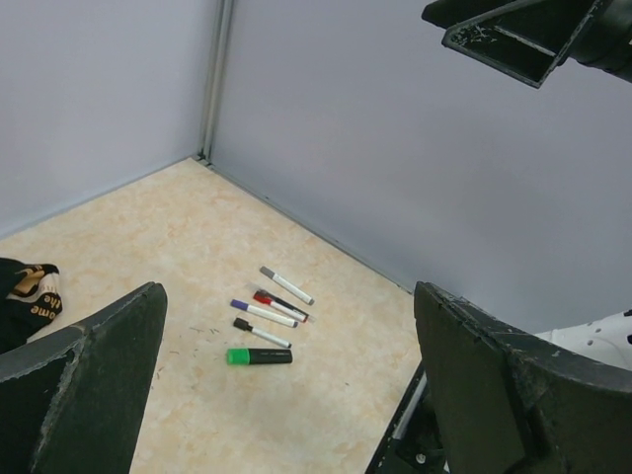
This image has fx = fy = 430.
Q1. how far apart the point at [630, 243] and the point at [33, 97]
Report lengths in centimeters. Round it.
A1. The distance is about 101 centimeters.

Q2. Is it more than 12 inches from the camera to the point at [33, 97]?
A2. yes

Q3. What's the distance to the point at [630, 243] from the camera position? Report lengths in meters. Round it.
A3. That's 0.73 meters.

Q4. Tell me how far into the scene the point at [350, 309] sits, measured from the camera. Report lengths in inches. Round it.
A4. 33 inches from the camera.

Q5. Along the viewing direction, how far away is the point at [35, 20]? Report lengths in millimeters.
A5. Somewhere near 599 millimeters.

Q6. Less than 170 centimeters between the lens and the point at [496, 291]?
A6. yes

